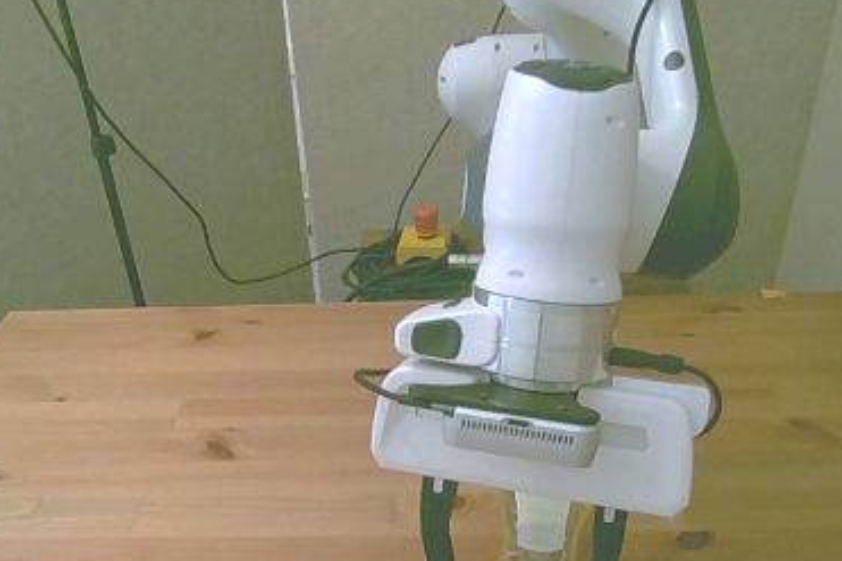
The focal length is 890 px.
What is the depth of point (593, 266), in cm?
49.5
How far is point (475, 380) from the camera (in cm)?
53.4
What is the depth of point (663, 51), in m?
0.608
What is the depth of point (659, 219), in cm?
56.2
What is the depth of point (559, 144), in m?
0.474
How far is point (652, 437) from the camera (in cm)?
52.2
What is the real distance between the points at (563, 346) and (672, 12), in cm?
27.2
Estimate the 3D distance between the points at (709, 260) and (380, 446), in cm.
24.6
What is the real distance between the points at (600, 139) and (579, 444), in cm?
17.8
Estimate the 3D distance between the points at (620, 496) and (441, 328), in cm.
14.8
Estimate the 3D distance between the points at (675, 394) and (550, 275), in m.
0.105
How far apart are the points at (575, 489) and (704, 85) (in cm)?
28.6
